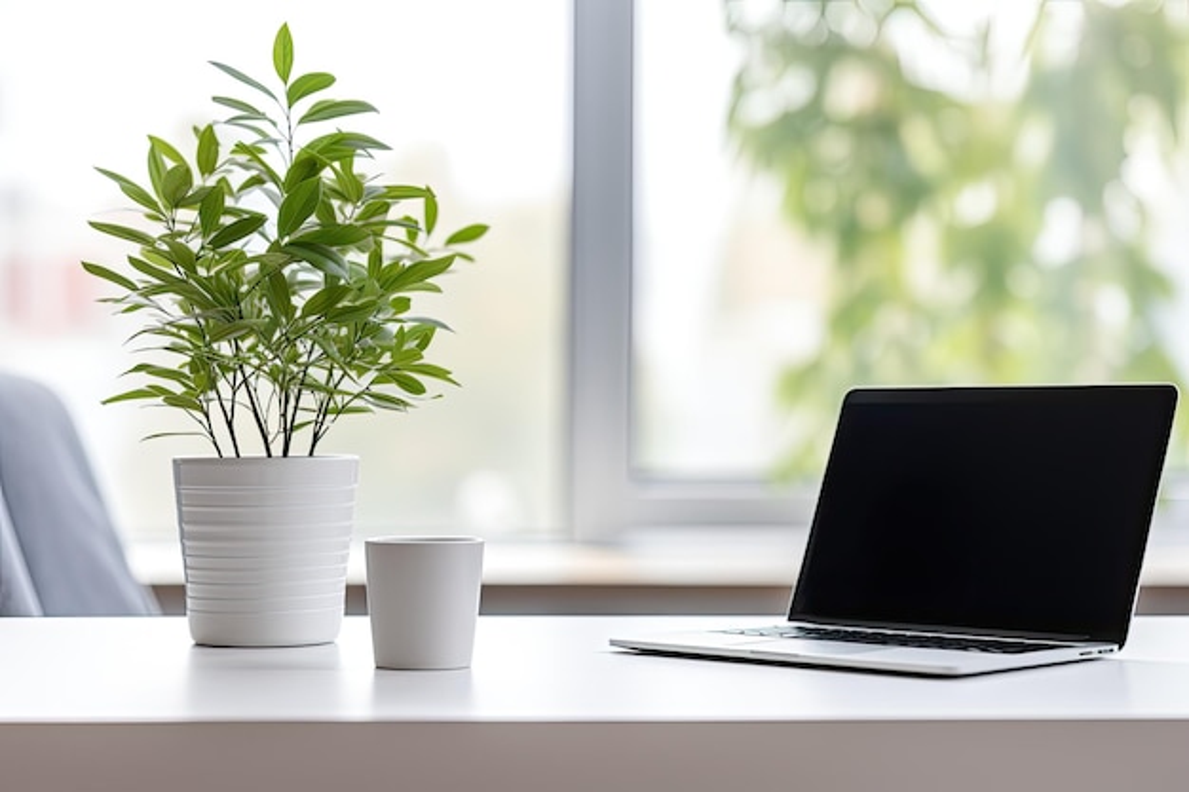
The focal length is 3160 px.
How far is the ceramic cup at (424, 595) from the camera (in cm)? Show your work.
Edge pixels: (423, 537), (423, 670)
True span ≈ 9.5 cm
Span in the image = 670 − 537 = 133 px
Distance from the camera = focal length × true span / span in the image = 3160 × 9.5 / 133 = 225.7 cm
